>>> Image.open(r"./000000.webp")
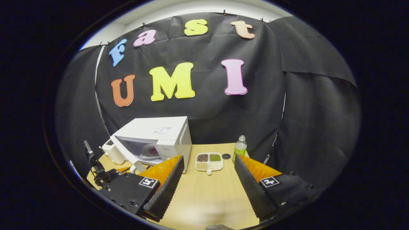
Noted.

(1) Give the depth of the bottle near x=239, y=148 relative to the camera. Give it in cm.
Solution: ~46.1 cm.
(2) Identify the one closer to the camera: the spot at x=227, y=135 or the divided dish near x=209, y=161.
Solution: The divided dish near x=209, y=161.
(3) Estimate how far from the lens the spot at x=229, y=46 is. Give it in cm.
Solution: ~57.6 cm.
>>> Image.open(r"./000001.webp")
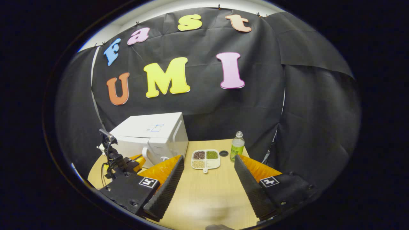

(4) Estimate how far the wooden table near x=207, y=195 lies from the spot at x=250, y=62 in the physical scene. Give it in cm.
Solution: ~92.2 cm.
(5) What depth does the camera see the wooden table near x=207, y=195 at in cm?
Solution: ~32.4 cm.
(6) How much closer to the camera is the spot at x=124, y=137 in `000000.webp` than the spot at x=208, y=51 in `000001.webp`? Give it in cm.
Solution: 16.4 cm.
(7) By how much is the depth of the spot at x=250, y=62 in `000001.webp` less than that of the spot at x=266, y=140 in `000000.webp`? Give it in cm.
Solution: 27.4 cm.
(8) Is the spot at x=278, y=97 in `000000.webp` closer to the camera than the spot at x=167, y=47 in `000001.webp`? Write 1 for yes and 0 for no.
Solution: 0
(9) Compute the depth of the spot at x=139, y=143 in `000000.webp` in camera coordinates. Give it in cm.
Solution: ~62.1 cm.
